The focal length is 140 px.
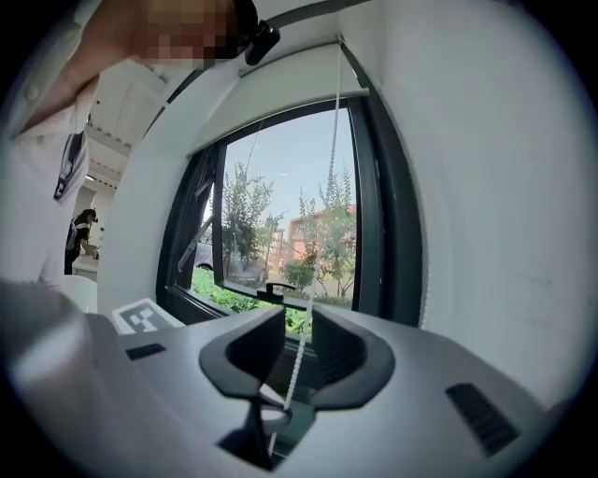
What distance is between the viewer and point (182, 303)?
1.233ft

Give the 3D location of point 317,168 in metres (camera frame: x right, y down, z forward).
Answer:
(0.064, -0.239, 0.469)

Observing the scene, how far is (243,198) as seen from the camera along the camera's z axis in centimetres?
59.6

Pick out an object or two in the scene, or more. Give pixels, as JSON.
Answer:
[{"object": "bead chain", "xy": [335, 140]}]

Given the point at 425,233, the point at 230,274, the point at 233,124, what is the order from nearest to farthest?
the point at 425,233 < the point at 233,124 < the point at 230,274

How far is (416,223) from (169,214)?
76.5 cm

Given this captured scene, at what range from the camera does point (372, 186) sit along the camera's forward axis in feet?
0.772

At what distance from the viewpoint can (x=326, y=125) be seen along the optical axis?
45.3 cm

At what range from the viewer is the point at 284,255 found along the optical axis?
1.693 feet

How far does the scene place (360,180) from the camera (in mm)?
247

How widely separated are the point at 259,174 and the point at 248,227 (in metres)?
0.235

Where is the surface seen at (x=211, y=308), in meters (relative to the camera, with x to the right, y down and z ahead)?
(-0.242, 0.201, 0.329)

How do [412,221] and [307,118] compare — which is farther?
[307,118]

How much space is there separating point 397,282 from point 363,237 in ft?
0.289

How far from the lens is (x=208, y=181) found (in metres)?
0.605

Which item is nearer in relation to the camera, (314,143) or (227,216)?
(314,143)

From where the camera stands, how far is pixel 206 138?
0.491 m

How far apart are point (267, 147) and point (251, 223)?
1.132 ft
